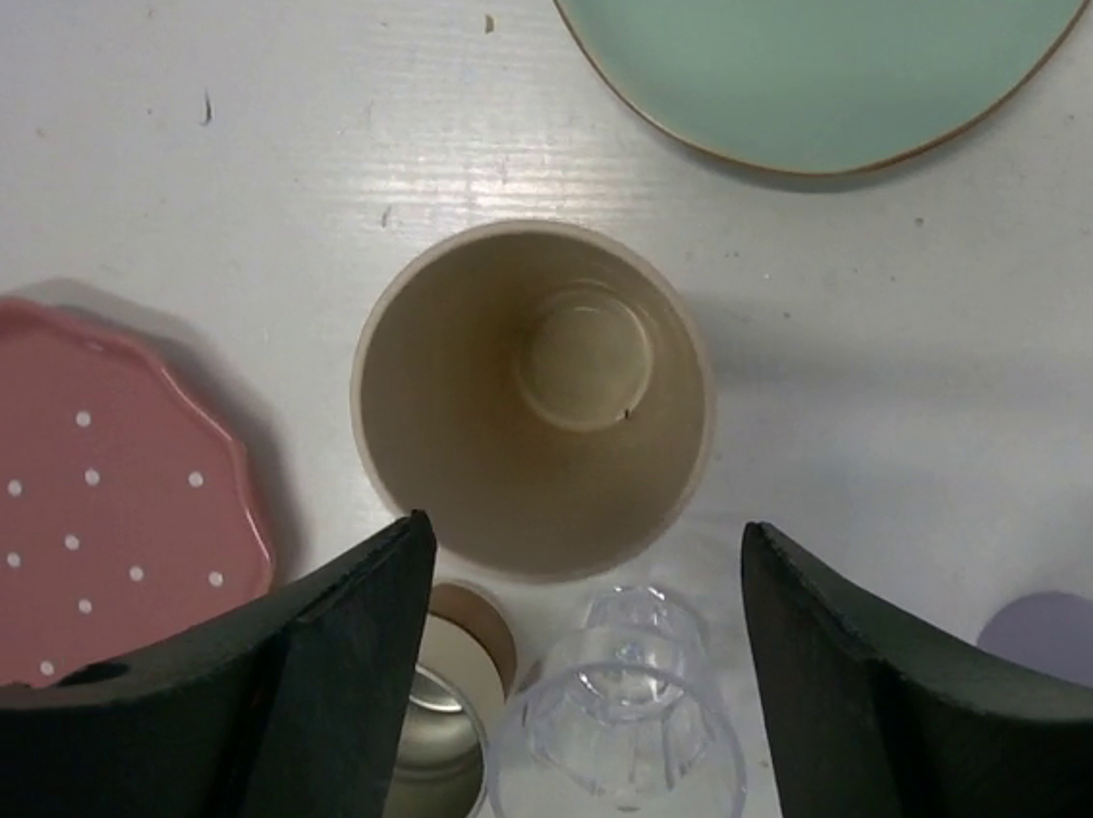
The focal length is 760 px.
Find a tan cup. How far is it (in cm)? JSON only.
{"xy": [533, 406], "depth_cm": 30.7}
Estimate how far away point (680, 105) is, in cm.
27.6
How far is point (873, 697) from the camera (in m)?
0.073
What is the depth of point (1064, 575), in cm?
31.2
